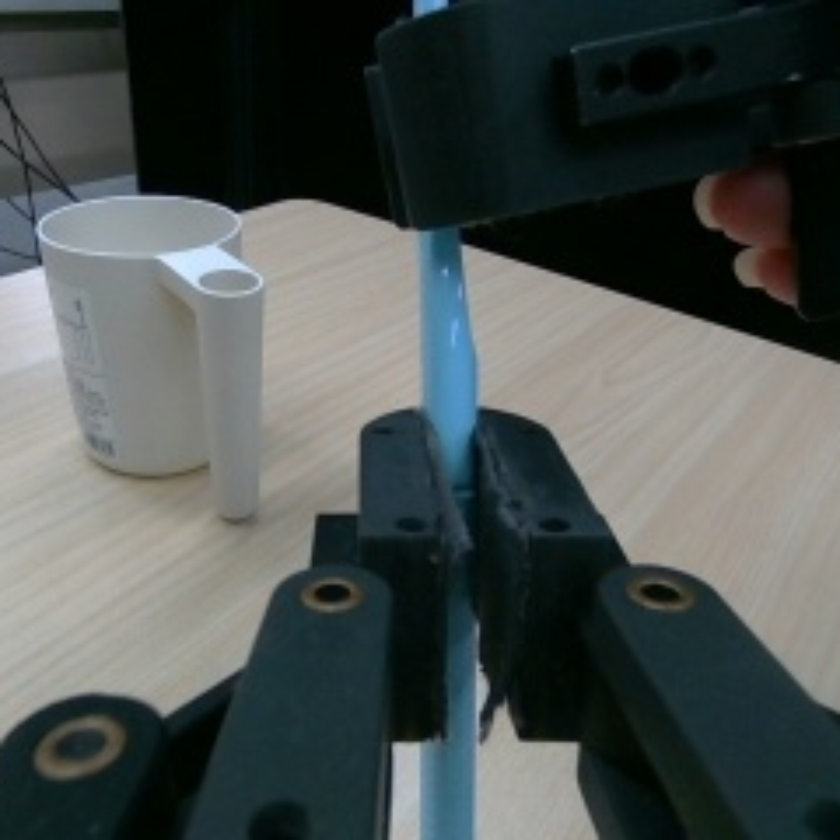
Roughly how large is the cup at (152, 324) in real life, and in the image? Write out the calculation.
Physical size ≈ 11.7 cm
Opposite edges: (152, 197), (152, 474)
Apparent size = 474 − 197 = 277 px
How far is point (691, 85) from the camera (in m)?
0.09
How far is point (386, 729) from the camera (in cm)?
6.1
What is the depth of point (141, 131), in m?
1.35
